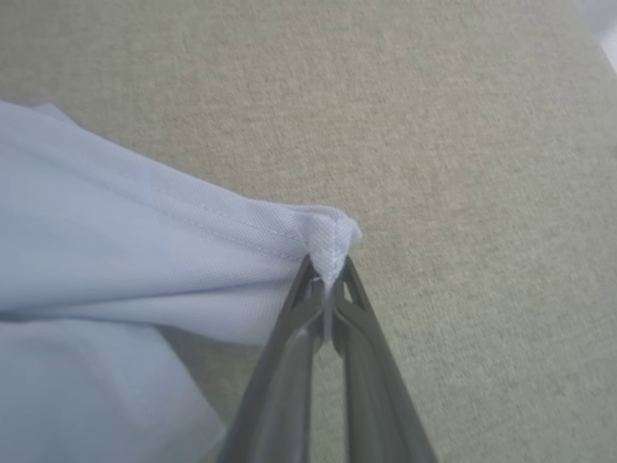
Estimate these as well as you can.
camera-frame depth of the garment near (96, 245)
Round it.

12 cm

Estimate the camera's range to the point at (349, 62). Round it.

16 cm

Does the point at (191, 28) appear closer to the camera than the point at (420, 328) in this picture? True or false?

false

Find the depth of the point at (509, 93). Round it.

16 cm

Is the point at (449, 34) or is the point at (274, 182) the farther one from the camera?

the point at (449, 34)

